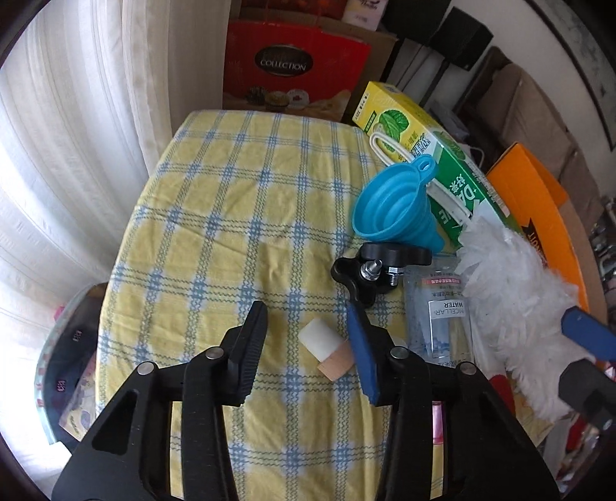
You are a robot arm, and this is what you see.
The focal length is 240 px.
**Along the viewing direction, how far away is point (473, 358)?
Options: 5.4 inches | 2.5 inches**
5.4 inches

**If I drew a straight line from point (245, 131) to point (329, 318), how long would it be?
Options: 15.1 inches | 3.3 inches | 1.5 inches | 7.0 inches**
7.0 inches

**Estimate how far from the lens point (426, 140) is.
Options: 14.3 inches | 10.0 inches | 4.9 inches | 7.0 inches**
7.0 inches

